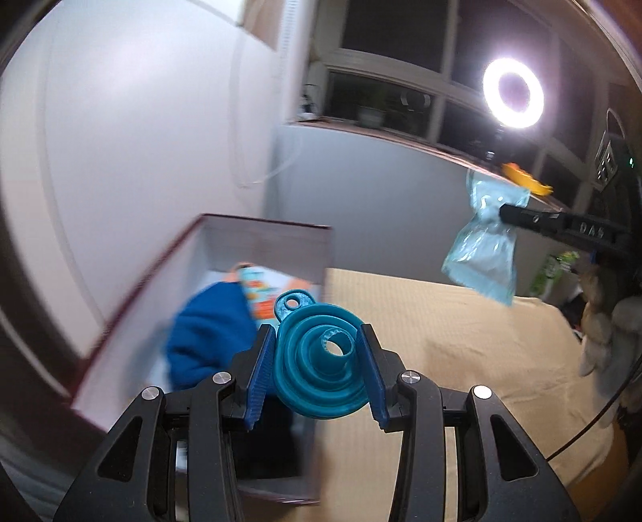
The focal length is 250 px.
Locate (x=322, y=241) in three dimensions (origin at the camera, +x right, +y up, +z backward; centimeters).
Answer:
(0.8, 3.5, -33.4)

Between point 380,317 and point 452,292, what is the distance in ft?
0.569

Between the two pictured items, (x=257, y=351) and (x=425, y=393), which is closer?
(x=425, y=393)

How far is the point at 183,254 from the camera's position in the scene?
281mm

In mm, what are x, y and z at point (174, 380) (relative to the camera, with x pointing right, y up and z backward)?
(-120, -96, -168)

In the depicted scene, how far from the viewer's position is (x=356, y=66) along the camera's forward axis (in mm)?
979

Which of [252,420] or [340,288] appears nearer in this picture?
[252,420]

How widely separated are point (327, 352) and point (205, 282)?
300 mm

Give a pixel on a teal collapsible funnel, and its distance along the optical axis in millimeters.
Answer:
[321, 361], 108 millimeters

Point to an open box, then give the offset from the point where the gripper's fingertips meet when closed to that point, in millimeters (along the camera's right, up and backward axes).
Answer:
(133, 305), offset (-173, -2, -54)

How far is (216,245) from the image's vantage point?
0.348m

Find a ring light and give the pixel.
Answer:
(513, 93)

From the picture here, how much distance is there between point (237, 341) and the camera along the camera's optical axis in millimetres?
196

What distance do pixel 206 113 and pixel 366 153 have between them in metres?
0.479

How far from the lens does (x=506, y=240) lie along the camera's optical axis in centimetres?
16.5

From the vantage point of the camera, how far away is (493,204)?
0.566 feet

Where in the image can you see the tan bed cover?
(441, 341)

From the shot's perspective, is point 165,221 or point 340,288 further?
point 340,288

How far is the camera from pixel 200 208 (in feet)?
1.040

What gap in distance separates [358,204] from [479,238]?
22.43 inches

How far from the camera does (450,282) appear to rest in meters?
0.826

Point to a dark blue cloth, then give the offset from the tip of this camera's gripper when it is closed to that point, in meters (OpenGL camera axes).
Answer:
(213,333), offset (-0.088, -0.022, -0.062)
